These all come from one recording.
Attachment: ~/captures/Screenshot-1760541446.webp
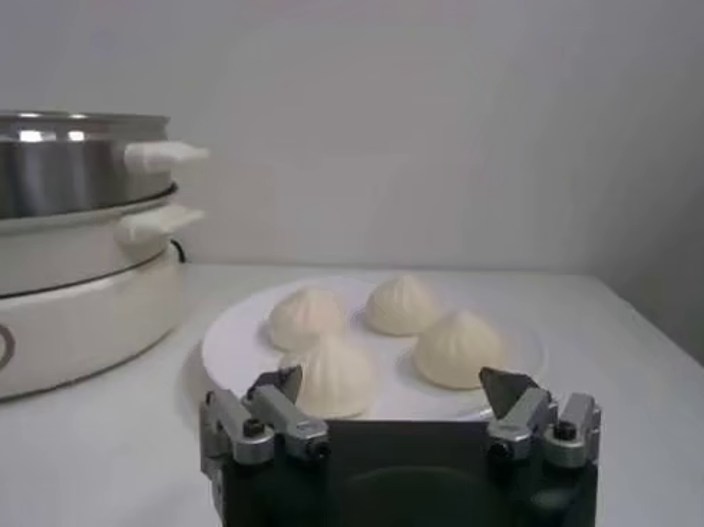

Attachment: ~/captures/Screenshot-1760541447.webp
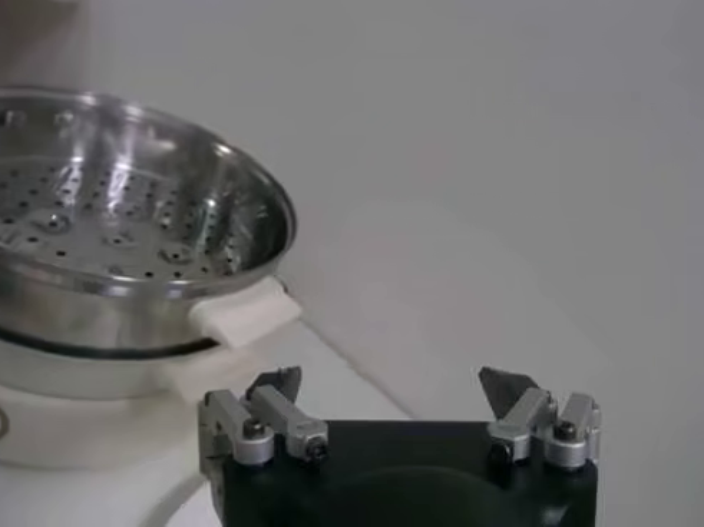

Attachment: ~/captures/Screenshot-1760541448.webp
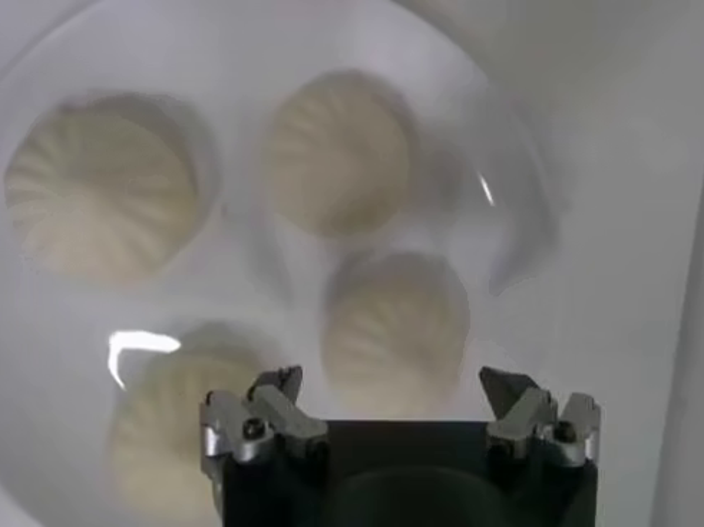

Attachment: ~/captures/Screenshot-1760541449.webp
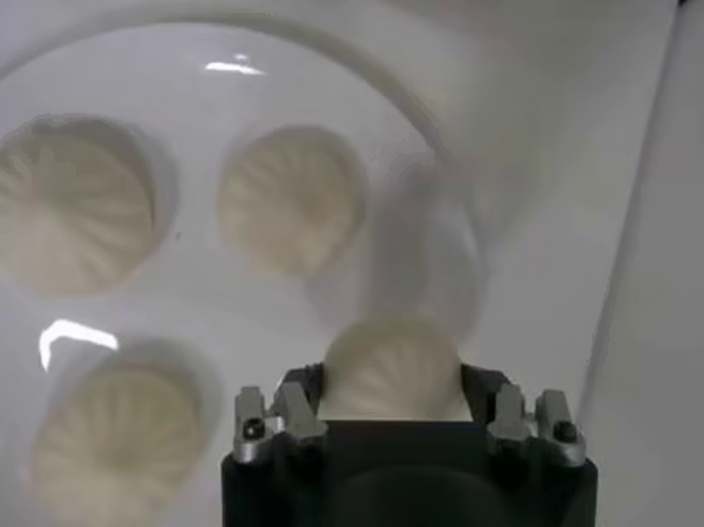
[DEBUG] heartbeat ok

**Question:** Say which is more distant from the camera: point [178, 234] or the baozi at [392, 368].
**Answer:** Point [178, 234].

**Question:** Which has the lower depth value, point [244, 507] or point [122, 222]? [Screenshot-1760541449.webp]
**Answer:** Point [244, 507].

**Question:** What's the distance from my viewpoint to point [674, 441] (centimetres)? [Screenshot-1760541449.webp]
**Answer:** 37.7 centimetres.

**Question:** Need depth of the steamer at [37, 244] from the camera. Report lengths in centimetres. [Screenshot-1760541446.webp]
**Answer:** 35.2 centimetres.

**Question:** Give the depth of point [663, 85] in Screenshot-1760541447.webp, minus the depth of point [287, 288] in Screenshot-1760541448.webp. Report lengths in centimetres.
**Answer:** 12.3 centimetres.

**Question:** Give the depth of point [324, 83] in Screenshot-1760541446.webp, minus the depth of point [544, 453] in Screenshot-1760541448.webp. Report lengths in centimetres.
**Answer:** 48.5 centimetres.

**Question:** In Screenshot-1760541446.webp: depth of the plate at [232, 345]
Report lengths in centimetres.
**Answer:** 44.0 centimetres.

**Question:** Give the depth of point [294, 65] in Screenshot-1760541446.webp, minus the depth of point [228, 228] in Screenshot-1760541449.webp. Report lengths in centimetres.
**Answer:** 35.0 centimetres.

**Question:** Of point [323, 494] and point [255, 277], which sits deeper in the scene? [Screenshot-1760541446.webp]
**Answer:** Point [255, 277].

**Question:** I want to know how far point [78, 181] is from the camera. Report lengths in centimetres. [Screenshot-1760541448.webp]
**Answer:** 20.1 centimetres.

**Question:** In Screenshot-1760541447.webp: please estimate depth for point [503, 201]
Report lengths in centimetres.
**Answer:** 48.6 centimetres.

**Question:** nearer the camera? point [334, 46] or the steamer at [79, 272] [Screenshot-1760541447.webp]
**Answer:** The steamer at [79, 272].

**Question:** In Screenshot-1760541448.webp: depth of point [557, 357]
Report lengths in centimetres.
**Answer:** 29.8 centimetres.

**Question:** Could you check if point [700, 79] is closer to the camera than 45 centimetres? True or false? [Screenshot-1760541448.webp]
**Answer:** True.

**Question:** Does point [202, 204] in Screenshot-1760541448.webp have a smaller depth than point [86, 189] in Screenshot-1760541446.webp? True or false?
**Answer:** True.

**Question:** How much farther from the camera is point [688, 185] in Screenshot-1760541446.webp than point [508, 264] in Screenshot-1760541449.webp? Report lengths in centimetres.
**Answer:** 27.3 centimetres.

